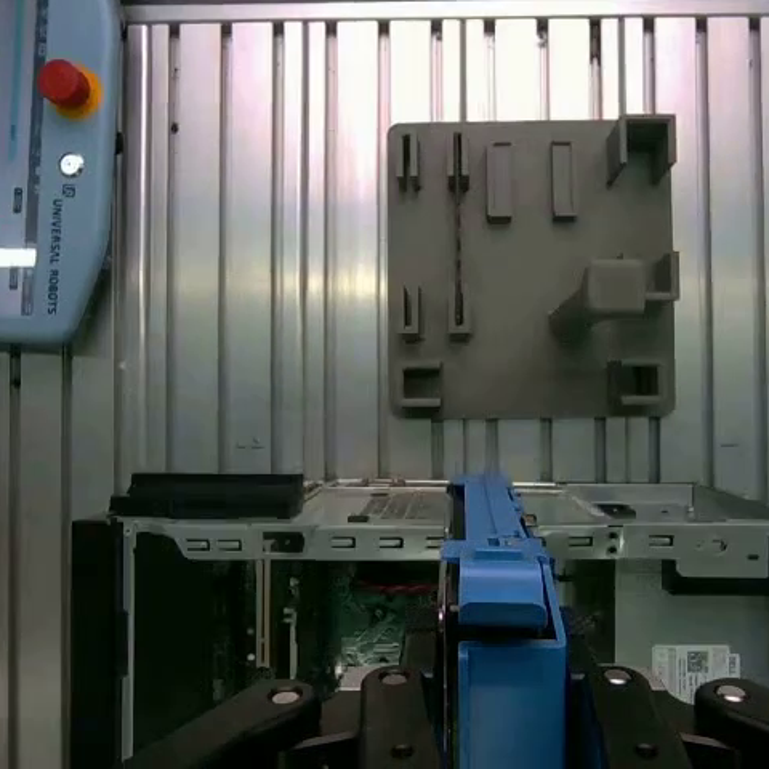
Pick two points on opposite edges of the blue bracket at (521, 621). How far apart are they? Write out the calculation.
Physical size ~ 2.1 cm
Edges: (461, 626), (560, 618)
Size in pixels = sqrt((560 - 461)**2 + (626 - 618)**2) = 99 px
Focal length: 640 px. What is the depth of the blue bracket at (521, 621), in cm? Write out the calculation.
Distance from the camera = focal length * physical size / size in pixels = 640 * 2.1 / 99 = 13.6 cm
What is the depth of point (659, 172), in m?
0.45
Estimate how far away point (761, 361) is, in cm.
47.0
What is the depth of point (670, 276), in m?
0.42
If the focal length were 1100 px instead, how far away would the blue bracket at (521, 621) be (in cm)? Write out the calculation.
Distance from the camera = focal length * physical size / size in pixels = 1100 * 2.1 / 99 = 23.3 cm
